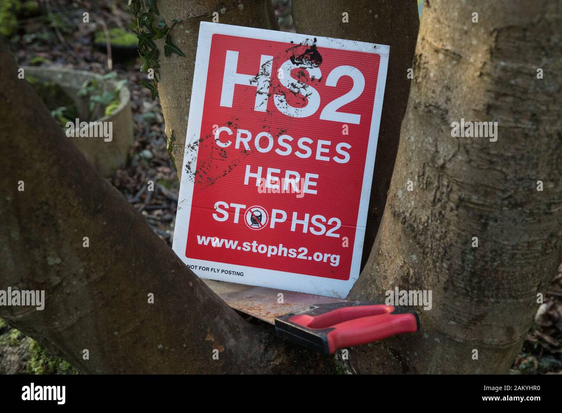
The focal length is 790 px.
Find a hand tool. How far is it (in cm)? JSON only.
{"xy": [344, 325], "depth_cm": 96.5}
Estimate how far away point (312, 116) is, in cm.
122.7
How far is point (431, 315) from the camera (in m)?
0.989
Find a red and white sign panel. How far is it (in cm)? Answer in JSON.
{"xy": [279, 157], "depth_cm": 123.1}
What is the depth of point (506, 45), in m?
0.858
